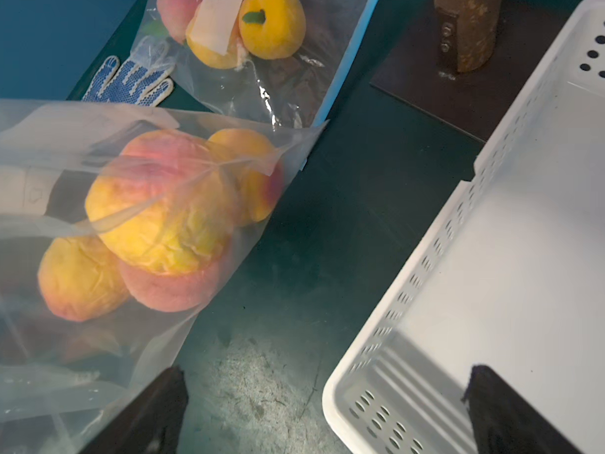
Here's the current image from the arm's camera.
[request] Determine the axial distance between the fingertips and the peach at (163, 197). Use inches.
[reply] ~4.3 in
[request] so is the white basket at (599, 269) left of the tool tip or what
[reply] no
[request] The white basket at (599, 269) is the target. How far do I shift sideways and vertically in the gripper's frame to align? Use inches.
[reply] 8.4 in right and 2.8 in down
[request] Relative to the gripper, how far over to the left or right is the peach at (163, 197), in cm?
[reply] 9.1 cm left
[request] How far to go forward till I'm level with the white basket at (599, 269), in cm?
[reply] ~14.7 cm
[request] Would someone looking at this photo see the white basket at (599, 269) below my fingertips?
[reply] no
